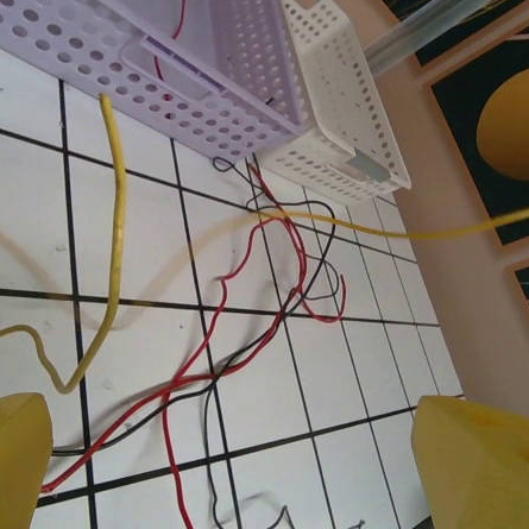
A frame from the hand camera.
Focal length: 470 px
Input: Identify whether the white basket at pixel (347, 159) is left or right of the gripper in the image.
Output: Pretty sure it's right.
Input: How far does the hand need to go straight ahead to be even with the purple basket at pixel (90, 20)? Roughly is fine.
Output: Approximately 24cm.
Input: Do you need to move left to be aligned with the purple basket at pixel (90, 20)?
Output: yes
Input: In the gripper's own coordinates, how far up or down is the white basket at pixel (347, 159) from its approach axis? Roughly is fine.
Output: It's 6cm down.
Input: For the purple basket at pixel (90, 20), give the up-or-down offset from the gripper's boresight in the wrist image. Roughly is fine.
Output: Roughly 7cm up.
